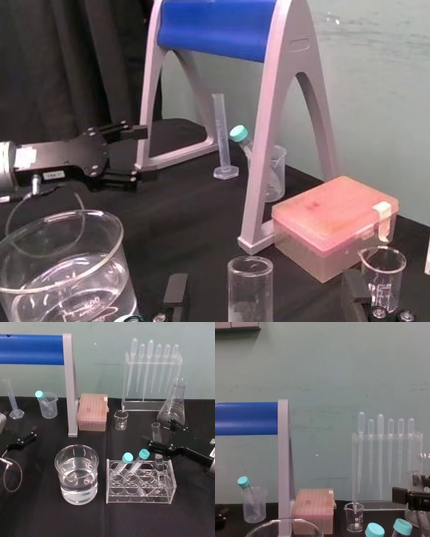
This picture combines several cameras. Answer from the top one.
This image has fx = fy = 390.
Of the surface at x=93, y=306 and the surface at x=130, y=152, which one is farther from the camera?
It would be the surface at x=130, y=152.
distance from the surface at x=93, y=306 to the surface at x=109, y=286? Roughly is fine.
About 16 millimetres apart.
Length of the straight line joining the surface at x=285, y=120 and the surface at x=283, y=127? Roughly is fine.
Just about 21 millimetres.
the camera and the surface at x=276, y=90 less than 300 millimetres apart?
No.
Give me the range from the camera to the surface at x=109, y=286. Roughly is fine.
Depth: 286 millimetres.
